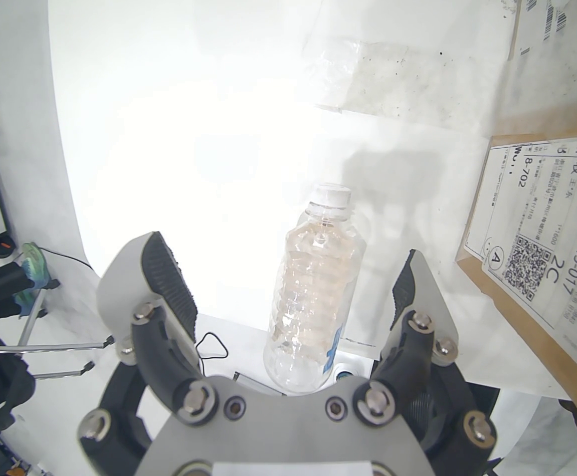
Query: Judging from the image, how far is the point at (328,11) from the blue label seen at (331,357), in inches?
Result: 10.4 inches
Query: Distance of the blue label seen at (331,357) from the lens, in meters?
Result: 0.200 meters
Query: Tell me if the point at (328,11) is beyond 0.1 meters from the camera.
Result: yes
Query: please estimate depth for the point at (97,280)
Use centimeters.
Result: 122.4 centimeters
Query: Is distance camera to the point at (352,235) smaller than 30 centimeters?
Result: yes
